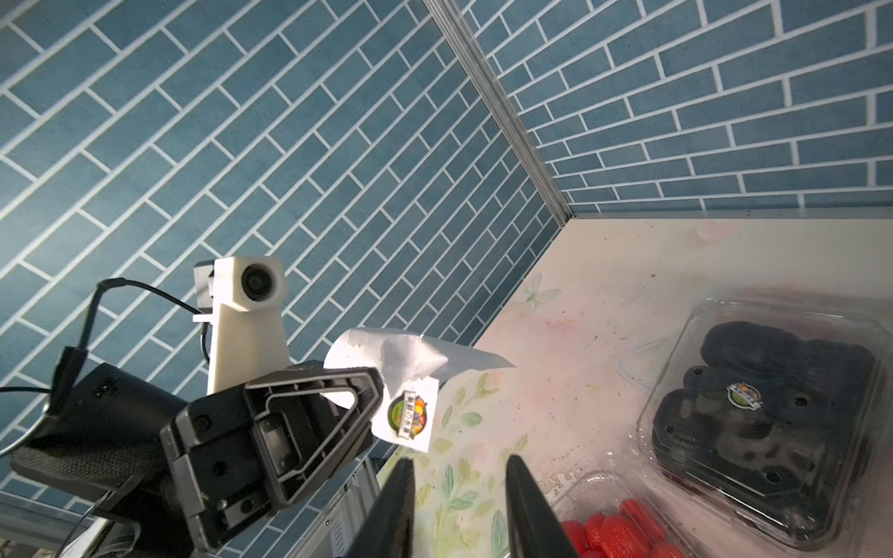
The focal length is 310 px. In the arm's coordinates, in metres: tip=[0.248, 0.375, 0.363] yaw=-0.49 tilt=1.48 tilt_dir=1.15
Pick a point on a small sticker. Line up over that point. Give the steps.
Small sticker: at (742, 394)
Where the gripper would land: below the picture
Error right in the picture ≈ 0.127 m
Error up in the picture ≈ 0.137 m
Picture right, in the arm's axes = (cos(yaw), sin(yaw)) = (cos(-0.49), sin(-0.49)) = (0.882, -0.471)
Picture up, in the arm's axes = (-sin(yaw), cos(yaw)) = (0.471, 0.882)
Move = error right × picture right + error up × picture up = 0.127 × (0.882, -0.471) + 0.137 × (0.471, 0.882) = (0.177, 0.061) m
Target = tip + move = (0.248, 0.375) + (0.177, 0.061) = (0.425, 0.436) m
Length of the move = √(0.177² + 0.061²) = 0.187 m
Lined up already (within 0.02 m)? 0.187 ≥ 0.02, so no
